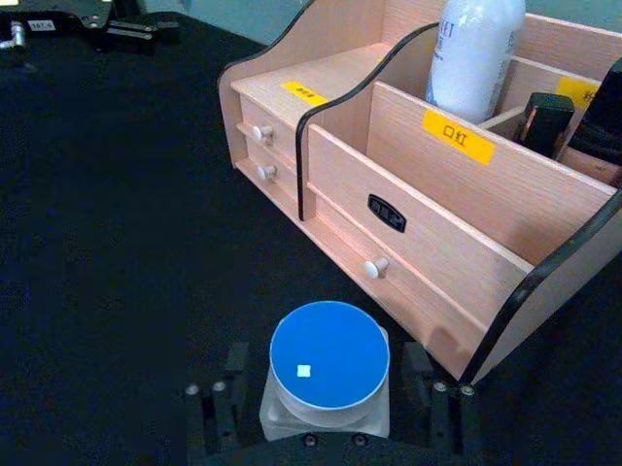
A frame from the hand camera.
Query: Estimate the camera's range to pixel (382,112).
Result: 10.6 inches.
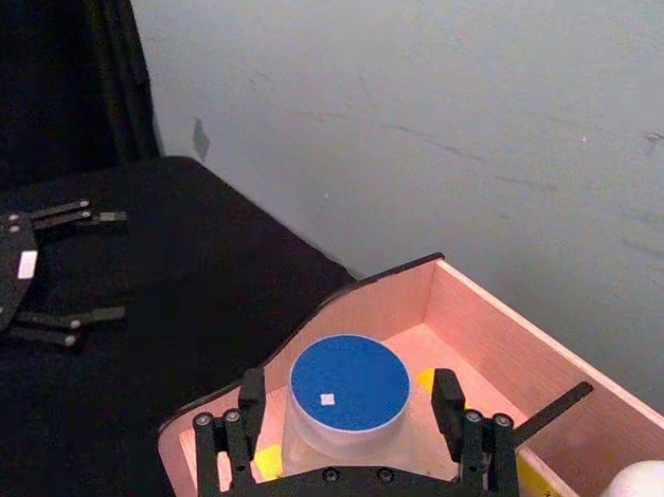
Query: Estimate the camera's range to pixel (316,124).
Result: 17.3 inches.
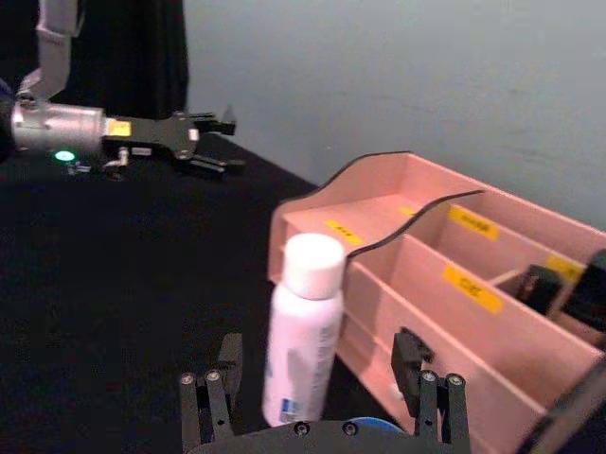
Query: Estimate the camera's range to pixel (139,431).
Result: 10.0 inches.
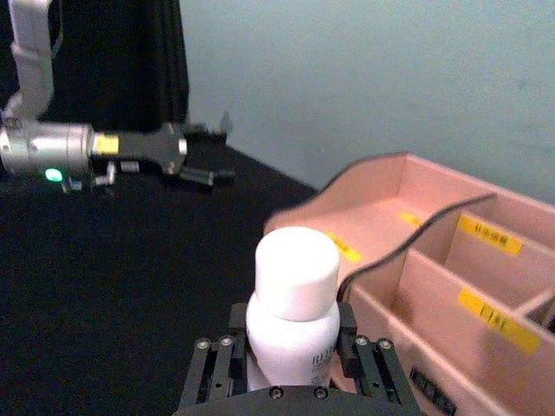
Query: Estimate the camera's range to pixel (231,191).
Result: 24.1 inches.
